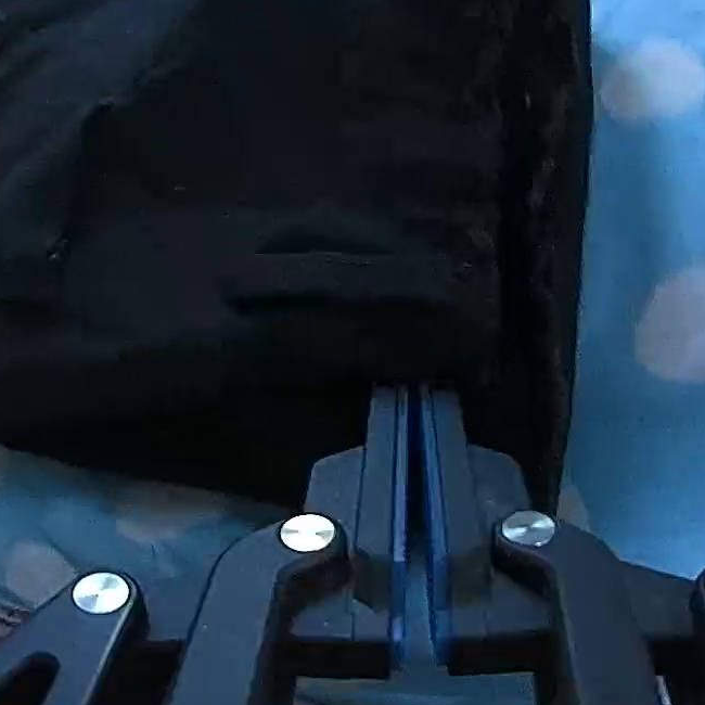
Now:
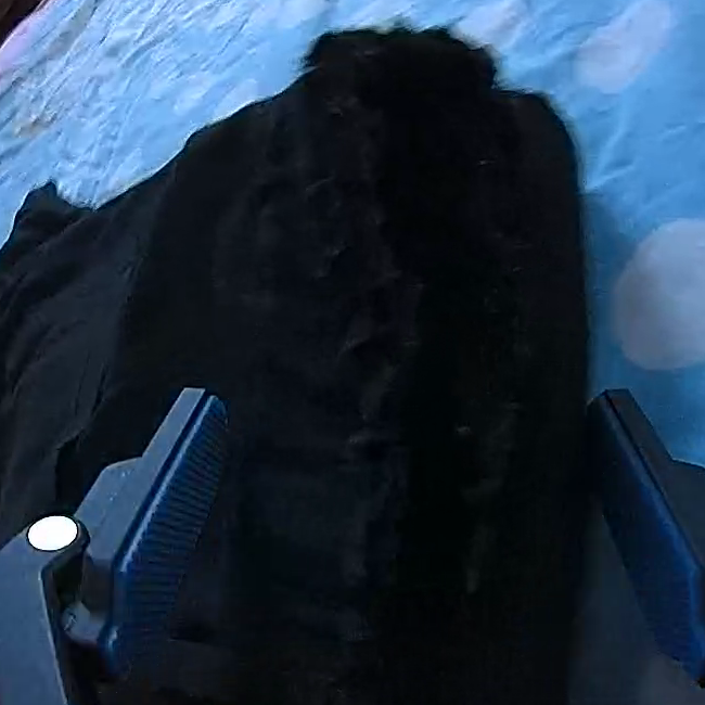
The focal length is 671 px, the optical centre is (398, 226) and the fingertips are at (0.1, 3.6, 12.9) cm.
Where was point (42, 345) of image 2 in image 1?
[41, 61]
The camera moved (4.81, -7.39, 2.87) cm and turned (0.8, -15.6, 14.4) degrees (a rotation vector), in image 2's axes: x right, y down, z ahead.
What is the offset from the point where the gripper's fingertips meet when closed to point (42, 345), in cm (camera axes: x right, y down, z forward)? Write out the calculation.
Same point in image 1: (41, 61)
Lens distortion: too large to triangulate
Estimated depth ≈ 20.9 cm
Right of the camera ≈ -12.5 cm
Down from the camera ≈ 4.2 cm
From the fingertips = (right, down, depth) − fingertips = (-12.5, 4.2, 20.9) − (0.1, 3.6, 12.9) = (-12.6, 0.6, 8.0) cm
Is that point where the fingertips would close? no
